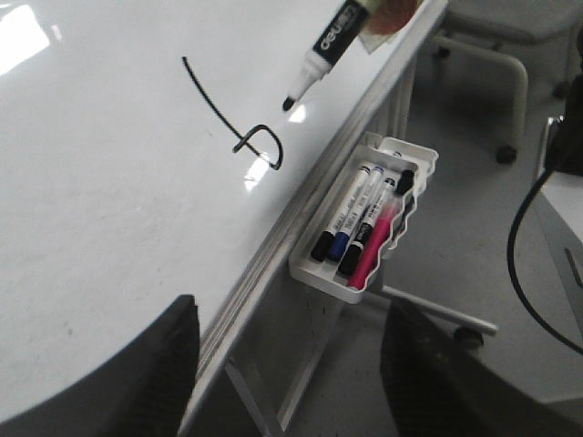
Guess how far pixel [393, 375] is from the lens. It's roughly 105mm from the lens.
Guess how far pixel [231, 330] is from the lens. It's roughly 261mm from the lens.
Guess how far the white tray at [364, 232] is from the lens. It's roughly 489mm from the lens.
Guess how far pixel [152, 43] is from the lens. It's roughly 286mm from the lens.
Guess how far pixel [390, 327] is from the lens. It's roughly 108mm from the lens.
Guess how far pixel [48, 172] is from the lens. It's roughly 233mm from the lens.
